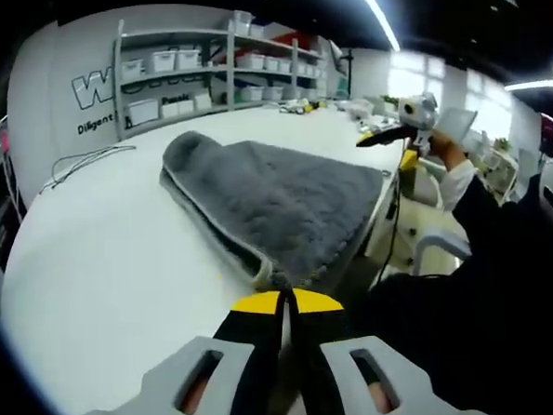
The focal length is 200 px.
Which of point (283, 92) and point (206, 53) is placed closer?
point (206, 53)

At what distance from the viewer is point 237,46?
248.1 cm

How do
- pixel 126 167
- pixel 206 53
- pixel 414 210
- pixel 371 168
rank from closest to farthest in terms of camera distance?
pixel 371 168 → pixel 126 167 → pixel 414 210 → pixel 206 53

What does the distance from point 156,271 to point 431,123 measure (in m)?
0.512

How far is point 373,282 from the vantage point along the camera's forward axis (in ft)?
0.913

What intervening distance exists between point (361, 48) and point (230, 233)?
6.447 metres

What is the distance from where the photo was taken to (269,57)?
2567 mm

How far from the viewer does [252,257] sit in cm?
17.8

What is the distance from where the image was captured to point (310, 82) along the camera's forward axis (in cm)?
414.5

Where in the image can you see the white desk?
(105, 261)

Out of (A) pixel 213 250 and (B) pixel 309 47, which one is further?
(B) pixel 309 47

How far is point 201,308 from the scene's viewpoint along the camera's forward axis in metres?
0.141

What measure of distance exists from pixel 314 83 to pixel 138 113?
405.6 cm

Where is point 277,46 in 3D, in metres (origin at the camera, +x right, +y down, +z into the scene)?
(-0.021, -2.758, 2.548)

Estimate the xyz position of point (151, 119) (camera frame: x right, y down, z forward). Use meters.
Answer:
(-1.539, -1.060, 1.889)

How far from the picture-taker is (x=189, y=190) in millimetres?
274

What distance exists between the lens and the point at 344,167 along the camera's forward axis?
0.357 metres

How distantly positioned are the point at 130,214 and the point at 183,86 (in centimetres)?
292.4

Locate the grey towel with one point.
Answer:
(282, 200)
